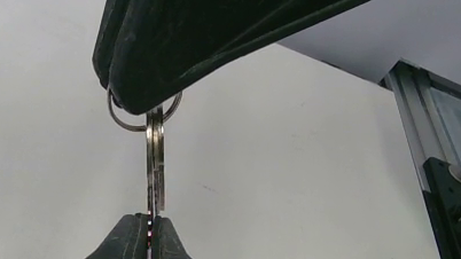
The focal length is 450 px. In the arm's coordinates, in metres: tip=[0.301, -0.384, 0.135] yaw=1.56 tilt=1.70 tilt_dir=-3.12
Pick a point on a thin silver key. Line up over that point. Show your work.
Thin silver key: pixel (157, 164)
Going straight down, the gripper lands at: (150, 222)
Gap right in the image ≈ -0.005 m
Gap up in the image ≈ 0.000 m
Image right, in the arm's axes = (cos(yaw), sin(yaw)) = (cos(1.56), sin(1.56)) = (0.011, 1.000)
Image up, in the arm's axes = (-sin(yaw), cos(yaw)) = (-1.000, 0.011)
Move = gap right × image right + gap up × image up = -0.005 × (0.011, 1.000) + 0.000 × (-1.000, 0.011) = (0.000, -0.005) m
New position = tip + move = (0.301, -0.384) + (0.000, -0.005) = (0.301, -0.389) m
Distance to move = √(0.000² + (-0.005)²) = 0.005 m
Lined up to begin with (within 0.02 m)? 0.005 < 0.02, so yes
